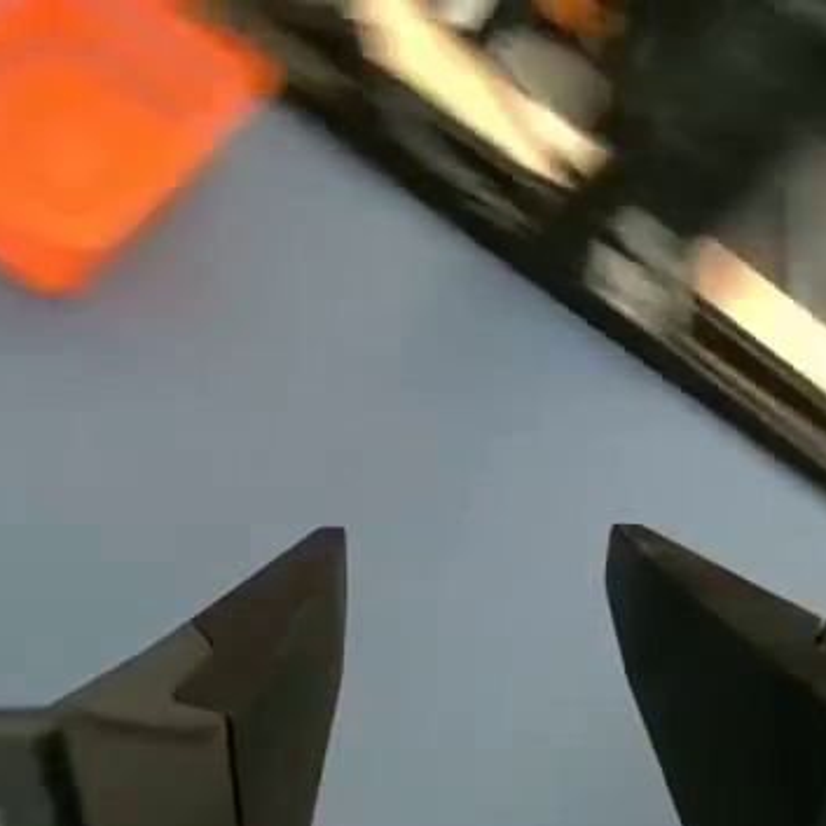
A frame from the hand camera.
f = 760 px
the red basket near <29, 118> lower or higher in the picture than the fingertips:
higher
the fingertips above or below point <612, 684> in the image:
above
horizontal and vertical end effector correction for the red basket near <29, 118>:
0.194 m to the left, 0.066 m up
